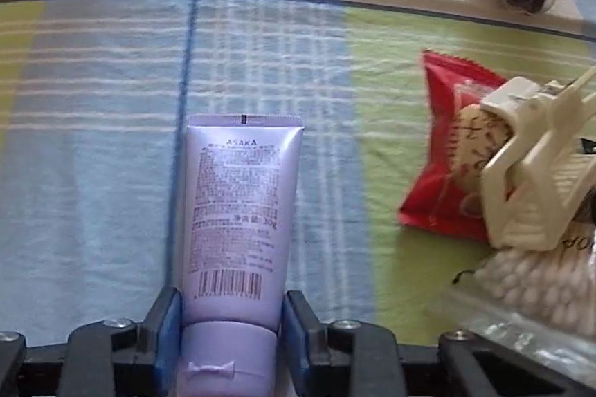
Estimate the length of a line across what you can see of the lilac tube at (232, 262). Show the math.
Real size ~ 3.3 cm
Edge pixels: (177, 256), (287, 268)
Size in the image = sqrt((287 - 177)**2 + (268 - 256)**2) = 111 px
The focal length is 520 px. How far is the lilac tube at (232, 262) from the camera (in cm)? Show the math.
Depth = focal length * real size / size in the image = 520 * 3.3 / 111 = 15.5 cm
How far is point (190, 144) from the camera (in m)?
0.167
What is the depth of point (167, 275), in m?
0.174
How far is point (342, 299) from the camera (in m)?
0.170
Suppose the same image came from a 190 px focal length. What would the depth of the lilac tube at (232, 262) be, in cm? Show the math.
Depth = focal length * real size / size in the image = 190 * 3.3 / 111 = 5.6 cm
